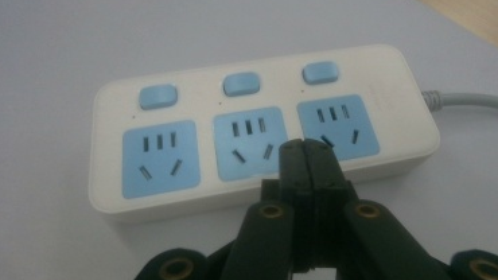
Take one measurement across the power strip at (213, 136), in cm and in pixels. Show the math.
Actual size ≈ 16.6 cm
Edge pixels: (91, 157), (423, 102)
Apparent size = √((423 − 91)² + (157 − 102)²) = 337 px
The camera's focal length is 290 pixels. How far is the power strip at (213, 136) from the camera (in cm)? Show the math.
Distance = focal length × actual size ÷ apparent size = 290 × 16.6 ÷ 337 = 14.3 cm
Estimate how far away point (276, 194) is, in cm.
8.5
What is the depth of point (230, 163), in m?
0.135
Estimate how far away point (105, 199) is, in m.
0.126
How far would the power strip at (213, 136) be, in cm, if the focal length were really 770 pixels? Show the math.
Distance = focal length × actual size ÷ apparent size = 770 × 16.6 ÷ 337 = 37.9 cm
